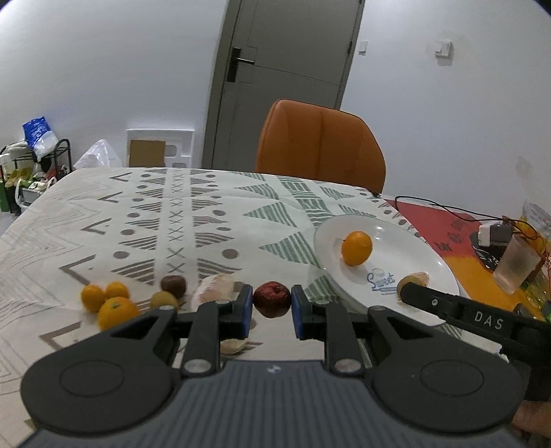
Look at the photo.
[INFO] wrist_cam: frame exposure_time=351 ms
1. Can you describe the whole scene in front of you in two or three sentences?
A table covered with a pale patterned cloth has several round orange, brown and dark red items on it, and a white bowl on the right holds a few more. A brown-orange chair stands behind the table, with a grey door and light walls in the background. Black gripper parts are visible at the bottom of the view.
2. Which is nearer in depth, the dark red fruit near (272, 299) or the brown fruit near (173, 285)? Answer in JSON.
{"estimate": "dark red fruit"}
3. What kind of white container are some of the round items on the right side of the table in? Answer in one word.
Bowl
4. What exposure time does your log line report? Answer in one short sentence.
The log reports an exposure time of 351 ms.
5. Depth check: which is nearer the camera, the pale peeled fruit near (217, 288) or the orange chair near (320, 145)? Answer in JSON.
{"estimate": "pale peeled fruit"}
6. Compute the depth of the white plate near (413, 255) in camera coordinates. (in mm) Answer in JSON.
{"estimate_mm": 338}
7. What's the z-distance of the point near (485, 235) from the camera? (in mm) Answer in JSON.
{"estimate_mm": 483}
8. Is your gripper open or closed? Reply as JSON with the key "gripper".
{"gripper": "open"}
